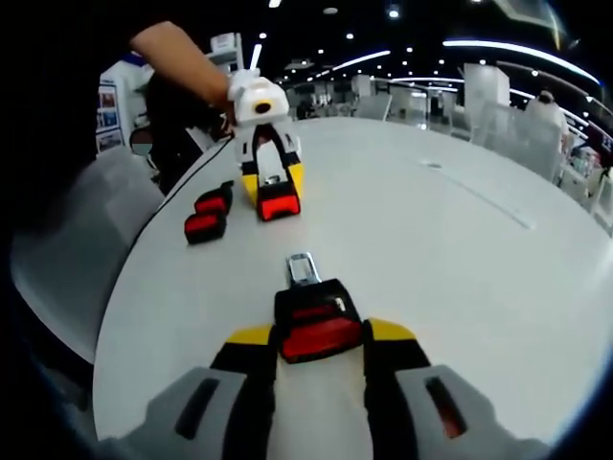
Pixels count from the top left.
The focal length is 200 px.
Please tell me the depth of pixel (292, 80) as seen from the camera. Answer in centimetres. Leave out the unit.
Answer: 481.8
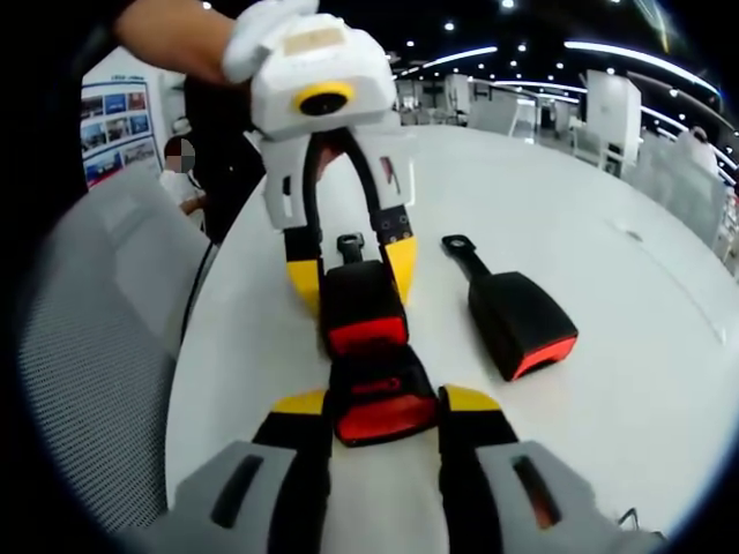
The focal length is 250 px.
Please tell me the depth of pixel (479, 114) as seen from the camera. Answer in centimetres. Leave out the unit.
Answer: 123.6
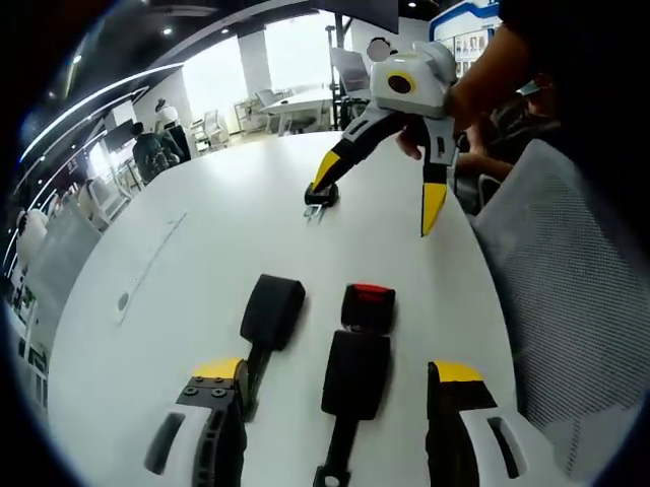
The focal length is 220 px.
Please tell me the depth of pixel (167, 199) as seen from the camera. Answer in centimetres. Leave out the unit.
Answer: 49.0
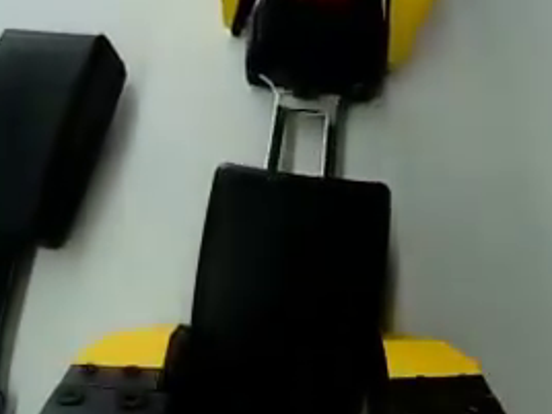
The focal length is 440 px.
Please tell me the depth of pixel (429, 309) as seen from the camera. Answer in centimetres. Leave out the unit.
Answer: 13.4
